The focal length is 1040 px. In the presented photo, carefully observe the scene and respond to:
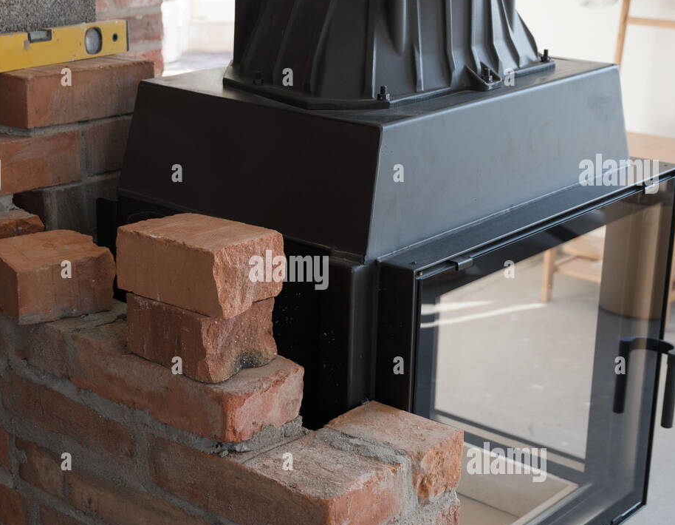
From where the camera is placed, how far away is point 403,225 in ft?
3.62

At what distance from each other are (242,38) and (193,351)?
459 mm

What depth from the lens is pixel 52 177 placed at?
1352 millimetres

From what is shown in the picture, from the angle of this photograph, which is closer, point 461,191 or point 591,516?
point 461,191

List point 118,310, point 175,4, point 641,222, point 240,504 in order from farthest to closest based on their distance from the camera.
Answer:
point 175,4 > point 641,222 > point 118,310 > point 240,504

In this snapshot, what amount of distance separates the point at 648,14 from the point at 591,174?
2.45 metres

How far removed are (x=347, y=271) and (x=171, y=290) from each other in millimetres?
178

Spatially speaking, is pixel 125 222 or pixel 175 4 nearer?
pixel 125 222

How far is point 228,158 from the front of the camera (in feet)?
3.91

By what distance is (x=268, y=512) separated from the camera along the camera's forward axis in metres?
0.99

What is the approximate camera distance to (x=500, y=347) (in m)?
3.09

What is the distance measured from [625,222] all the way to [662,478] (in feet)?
3.73

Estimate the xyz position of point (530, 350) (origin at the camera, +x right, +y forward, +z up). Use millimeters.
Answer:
(564, 3055, -259)

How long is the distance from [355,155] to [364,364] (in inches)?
8.7

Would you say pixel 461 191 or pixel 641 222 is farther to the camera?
pixel 641 222

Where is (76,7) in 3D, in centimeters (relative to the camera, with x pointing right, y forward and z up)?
(-36, 143, 35)

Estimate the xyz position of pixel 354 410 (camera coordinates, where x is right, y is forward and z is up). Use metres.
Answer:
(0.02, 1.10, -0.16)

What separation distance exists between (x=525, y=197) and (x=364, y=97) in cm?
25

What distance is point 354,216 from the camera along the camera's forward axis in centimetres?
107

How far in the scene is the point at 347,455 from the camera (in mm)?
1014

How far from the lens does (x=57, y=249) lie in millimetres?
1196

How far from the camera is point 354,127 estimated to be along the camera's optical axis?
1.08m

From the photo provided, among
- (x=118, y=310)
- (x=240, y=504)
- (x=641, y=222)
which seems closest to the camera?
(x=240, y=504)
